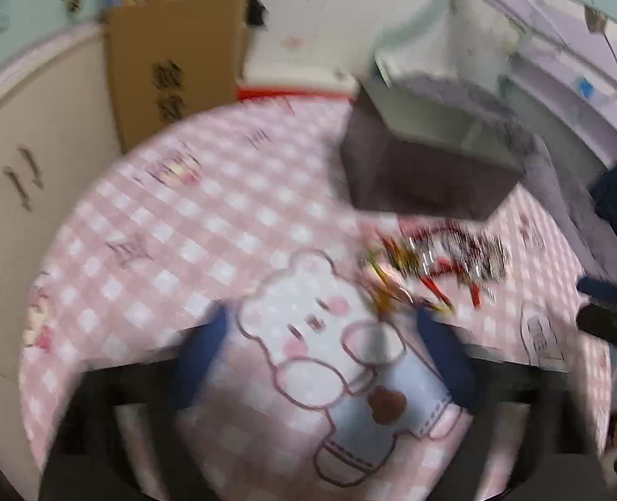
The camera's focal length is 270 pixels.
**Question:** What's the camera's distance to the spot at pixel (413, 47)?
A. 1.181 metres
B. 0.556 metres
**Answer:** A.

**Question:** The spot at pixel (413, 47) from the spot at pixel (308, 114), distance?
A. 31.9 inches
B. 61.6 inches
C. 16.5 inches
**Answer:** B.

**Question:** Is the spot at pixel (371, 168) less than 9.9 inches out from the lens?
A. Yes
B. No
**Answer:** A.

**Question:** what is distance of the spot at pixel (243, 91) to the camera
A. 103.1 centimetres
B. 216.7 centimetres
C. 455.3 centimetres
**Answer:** A.

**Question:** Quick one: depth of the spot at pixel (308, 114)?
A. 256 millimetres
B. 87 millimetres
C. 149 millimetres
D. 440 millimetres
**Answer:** A.

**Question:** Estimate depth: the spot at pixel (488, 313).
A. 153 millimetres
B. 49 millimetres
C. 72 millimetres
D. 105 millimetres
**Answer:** A.

